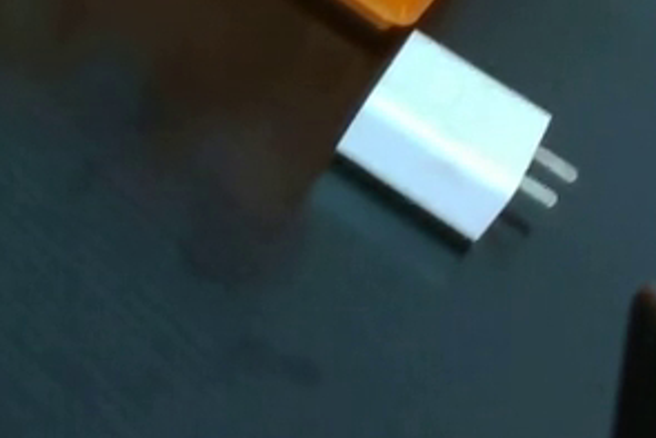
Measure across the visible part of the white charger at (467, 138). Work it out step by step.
True size: about 5.0 cm
Opposite edges: (416, 215), (503, 85)
Size in pixels = sqrt((503 - 416)^2 + (215 - 85)^2) = 156 px
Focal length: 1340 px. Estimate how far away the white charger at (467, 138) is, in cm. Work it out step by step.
Distance from the camera = focal length * true size / size in pixels = 1340 * 5.0 / 156 = 42.9 cm
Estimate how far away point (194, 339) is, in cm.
35.1
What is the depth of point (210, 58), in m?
0.431
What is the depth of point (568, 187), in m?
0.452
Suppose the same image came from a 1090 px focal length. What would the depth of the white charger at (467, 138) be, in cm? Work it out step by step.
Distance from the camera = focal length * true size / size in pixels = 1090 * 5.0 / 156 = 34.9 cm
